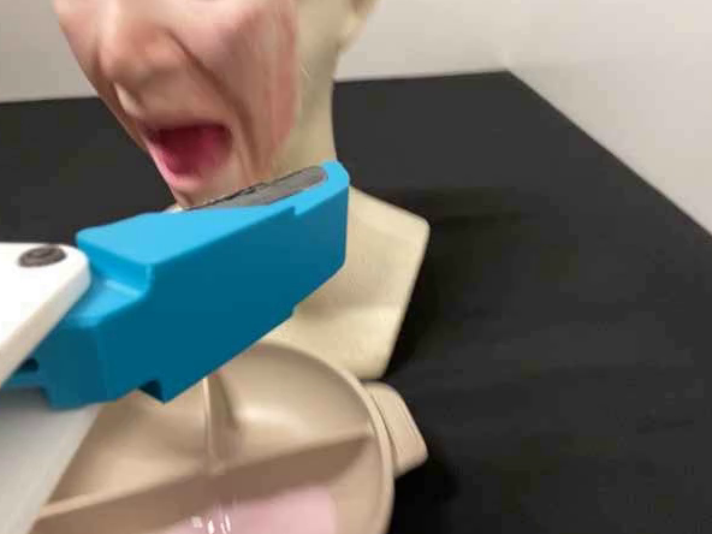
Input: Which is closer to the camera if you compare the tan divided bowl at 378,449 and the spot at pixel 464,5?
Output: In the comparison between the tan divided bowl at 378,449 and the spot at pixel 464,5, the closer to the camera is the tan divided bowl at 378,449.
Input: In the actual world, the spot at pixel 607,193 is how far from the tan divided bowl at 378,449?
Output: The estimated distance from the tan divided bowl at 378,449 to the spot at pixel 607,193 is 43.8 cm.
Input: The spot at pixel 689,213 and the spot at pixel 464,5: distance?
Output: A straight line from the spot at pixel 689,213 to the spot at pixel 464,5 would be 63.8 cm long.
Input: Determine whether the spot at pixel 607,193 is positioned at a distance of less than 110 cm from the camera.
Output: Yes
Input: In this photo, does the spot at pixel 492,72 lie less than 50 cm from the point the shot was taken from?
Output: No
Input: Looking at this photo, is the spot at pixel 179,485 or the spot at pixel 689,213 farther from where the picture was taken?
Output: Between the spot at pixel 179,485 and the spot at pixel 689,213, the one lying at greater depth is the spot at pixel 689,213.
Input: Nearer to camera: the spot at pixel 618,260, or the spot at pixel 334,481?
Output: Of the spot at pixel 618,260 and the spot at pixel 334,481, nearest the camera position is the spot at pixel 334,481.
